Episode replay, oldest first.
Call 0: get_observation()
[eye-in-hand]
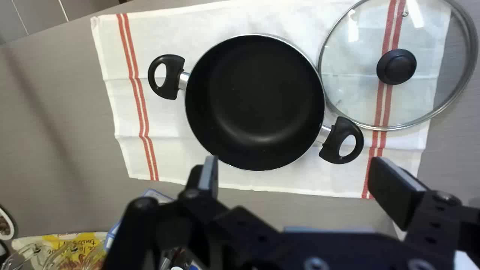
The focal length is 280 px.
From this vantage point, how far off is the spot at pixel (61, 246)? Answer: 0.903 meters
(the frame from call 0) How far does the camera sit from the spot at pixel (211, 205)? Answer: 0.108 meters
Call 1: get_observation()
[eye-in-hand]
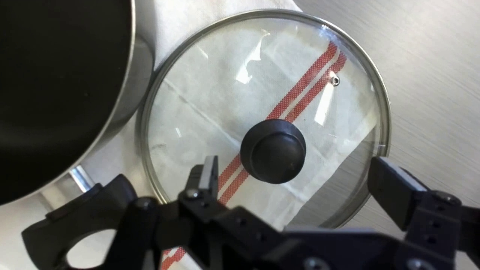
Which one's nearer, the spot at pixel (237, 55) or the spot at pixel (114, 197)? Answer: the spot at pixel (114, 197)
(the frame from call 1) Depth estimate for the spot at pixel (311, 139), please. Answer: 0.283 meters
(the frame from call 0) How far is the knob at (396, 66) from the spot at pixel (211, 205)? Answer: 0.445 meters
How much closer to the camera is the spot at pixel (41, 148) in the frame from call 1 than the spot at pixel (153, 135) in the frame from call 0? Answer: 0.409 meters
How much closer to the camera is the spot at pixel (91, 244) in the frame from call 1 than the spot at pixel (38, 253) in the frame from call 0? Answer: 0.625 meters
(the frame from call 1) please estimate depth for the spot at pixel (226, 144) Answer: 0.281 meters
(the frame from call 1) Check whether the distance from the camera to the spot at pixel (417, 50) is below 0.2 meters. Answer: no
